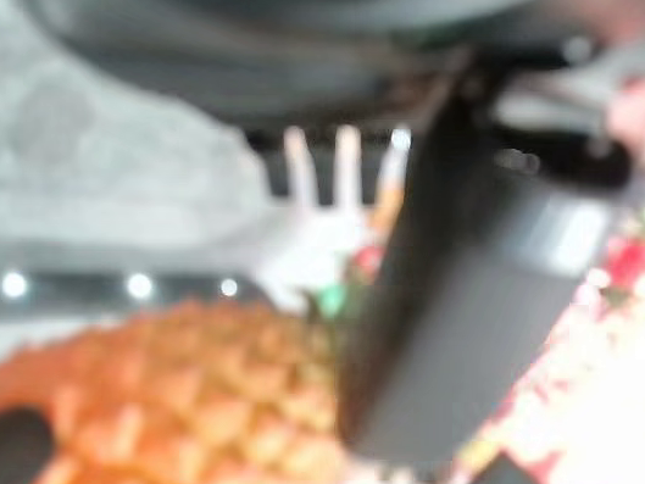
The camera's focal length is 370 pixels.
What's the distance from my viewpoint to the surface at x=6, y=340 (m)?
0.501
Out of the surface at x=21, y=434 and the surface at x=34, y=209, which one is the farther away?
surface at x=34, y=209
is the surface at x=183, y=24 closer than 0.02 metres to the camera
no
